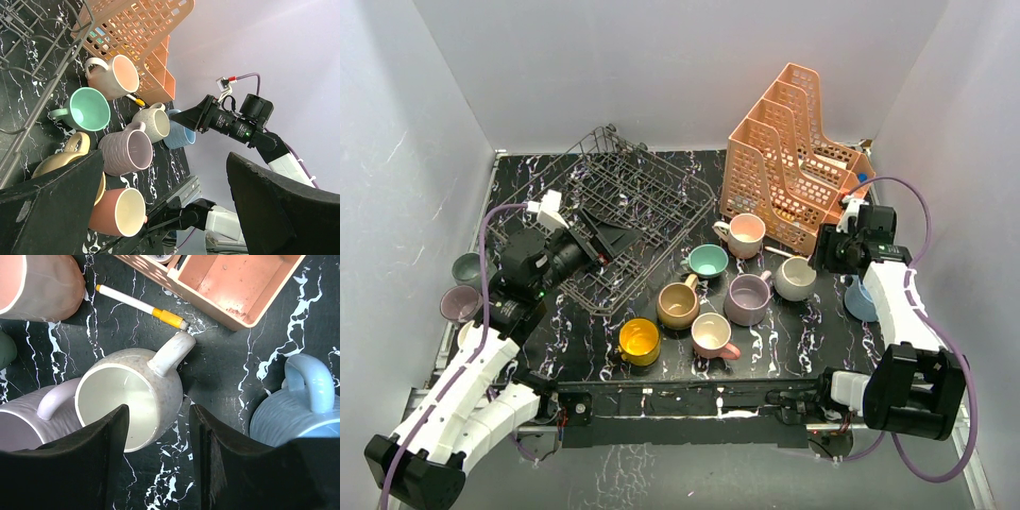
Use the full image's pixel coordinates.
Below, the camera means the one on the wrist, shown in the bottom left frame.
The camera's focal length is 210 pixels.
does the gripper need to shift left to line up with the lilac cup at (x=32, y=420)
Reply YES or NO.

YES

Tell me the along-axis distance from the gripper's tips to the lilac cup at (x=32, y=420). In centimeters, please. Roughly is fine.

Something like 2 centimeters.

